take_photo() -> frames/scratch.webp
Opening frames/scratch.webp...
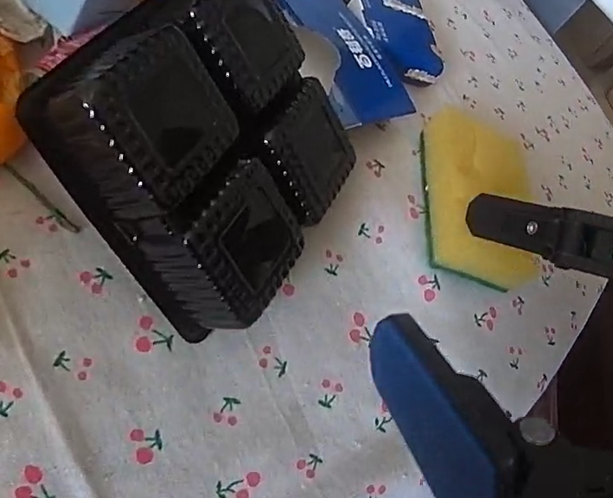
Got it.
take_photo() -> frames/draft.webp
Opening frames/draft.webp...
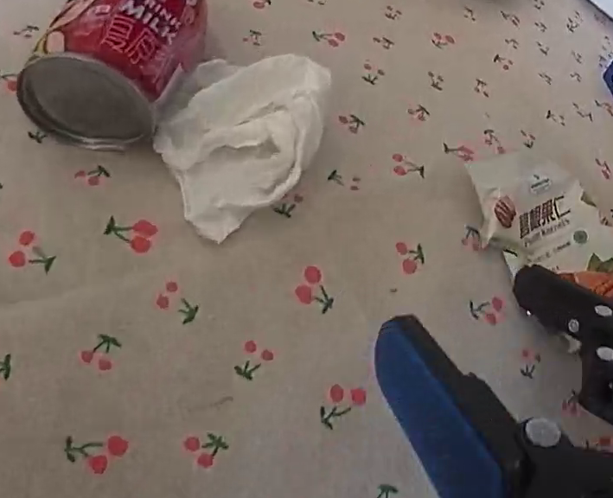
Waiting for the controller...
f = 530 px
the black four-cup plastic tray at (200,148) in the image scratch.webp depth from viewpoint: 6.4 inches
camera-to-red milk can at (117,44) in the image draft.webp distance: 5.9 inches
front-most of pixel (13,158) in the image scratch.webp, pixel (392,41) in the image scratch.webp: pixel (13,158) in the image scratch.webp
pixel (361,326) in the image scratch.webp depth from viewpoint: 9.7 inches
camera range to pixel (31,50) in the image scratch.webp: 7.9 inches
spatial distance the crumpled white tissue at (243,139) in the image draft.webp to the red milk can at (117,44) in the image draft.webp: 2.1 inches
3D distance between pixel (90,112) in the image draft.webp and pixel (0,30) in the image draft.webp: 3.3 inches
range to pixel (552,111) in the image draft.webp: 11.0 inches
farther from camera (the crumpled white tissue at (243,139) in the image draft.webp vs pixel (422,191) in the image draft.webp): pixel (422,191) in the image draft.webp
